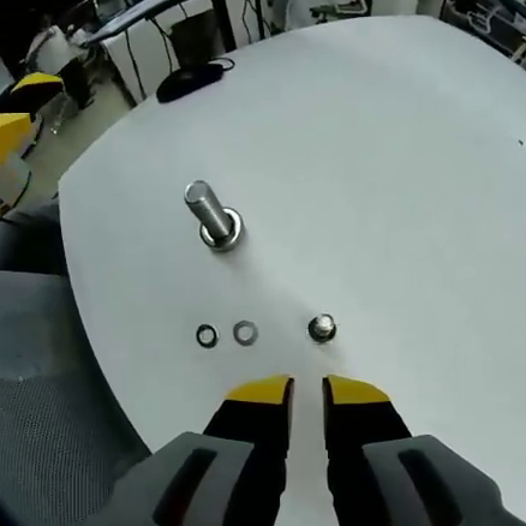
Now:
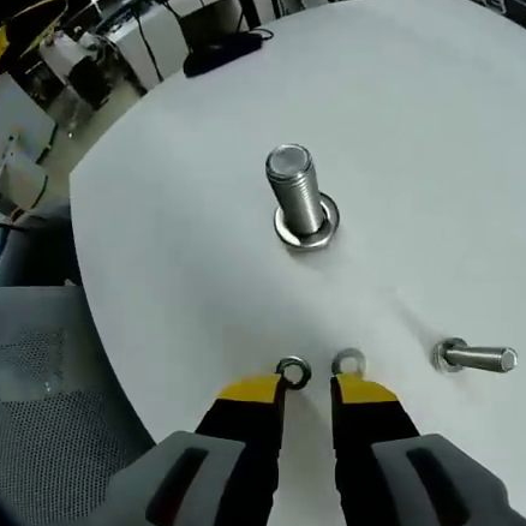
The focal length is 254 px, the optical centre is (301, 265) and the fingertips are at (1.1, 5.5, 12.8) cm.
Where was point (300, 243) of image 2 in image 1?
[216, 243]
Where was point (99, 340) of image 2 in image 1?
[81, 327]
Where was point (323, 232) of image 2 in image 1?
[232, 235]
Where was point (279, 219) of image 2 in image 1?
[203, 226]
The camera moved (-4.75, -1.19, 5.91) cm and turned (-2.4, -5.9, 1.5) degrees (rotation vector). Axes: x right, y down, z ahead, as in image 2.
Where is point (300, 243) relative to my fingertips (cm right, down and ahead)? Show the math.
In image 1: (216, 243)
Lens distortion: too large to triangulate
Estimated depth: about 13.8 cm
Right of the camera = (x - centre x) * depth / focal length = (300 - 301) * 13.8 / 254 = -0.1 cm
Down from the camera = (y - centre y) * depth / focal length = (243 - 265) * 13.8 / 254 = -1.2 cm
Offset = (right, down, depth) - fingertips = (-0.1, -1.2, 13.8) - (1.1, 5.5, 12.8) = (-1.2, -6.7, 1.0) cm
If I closed now, would that point be between the fingertips? no
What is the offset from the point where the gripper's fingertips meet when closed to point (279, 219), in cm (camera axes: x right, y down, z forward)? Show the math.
In image 1: (203, 226)
Lens distortion: too large to triangulate
Estimated depth: about 14.2 cm
Right of the camera = (x - centre x) * depth / focal length = (279 - 301) * 14.2 / 254 = -1.2 cm
Down from the camera = (y - centre y) * depth / focal length = (219 - 265) * 14.2 / 254 = -2.6 cm
Offset = (right, down, depth) - fingertips = (-1.2, -2.6, 14.2) - (1.1, 5.5, 12.8) = (-2.3, -8.1, 1.4) cm
If I closed now, would that point be between the fingertips? no
